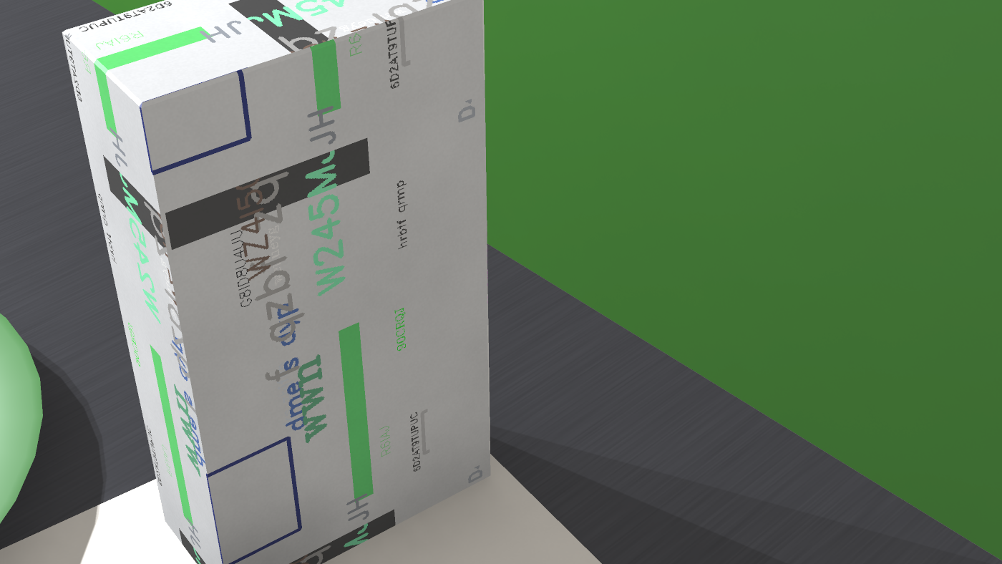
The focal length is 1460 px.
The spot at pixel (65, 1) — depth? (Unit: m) 0.734 m
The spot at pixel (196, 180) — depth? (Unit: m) 0.339 m
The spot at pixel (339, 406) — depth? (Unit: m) 0.407 m
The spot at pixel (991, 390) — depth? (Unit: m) 0.551 m
